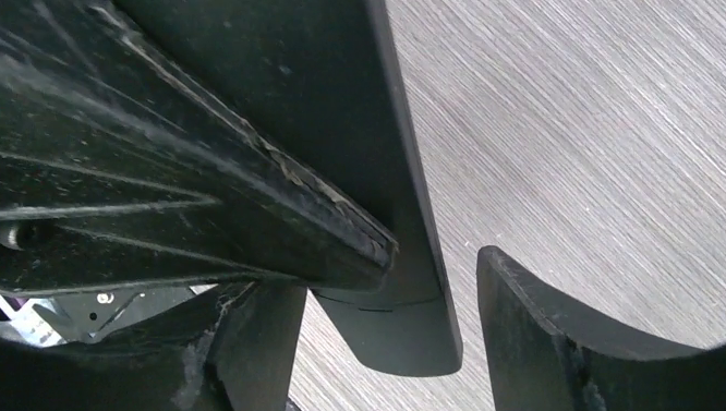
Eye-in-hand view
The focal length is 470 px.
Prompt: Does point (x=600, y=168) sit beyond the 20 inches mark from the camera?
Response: no

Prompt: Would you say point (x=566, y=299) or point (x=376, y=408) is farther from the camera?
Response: point (x=376, y=408)

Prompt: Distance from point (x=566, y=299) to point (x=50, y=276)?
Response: 4.1 inches

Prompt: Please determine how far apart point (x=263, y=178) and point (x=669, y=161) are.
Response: 12.4 inches

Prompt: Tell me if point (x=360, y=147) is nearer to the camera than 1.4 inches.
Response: no

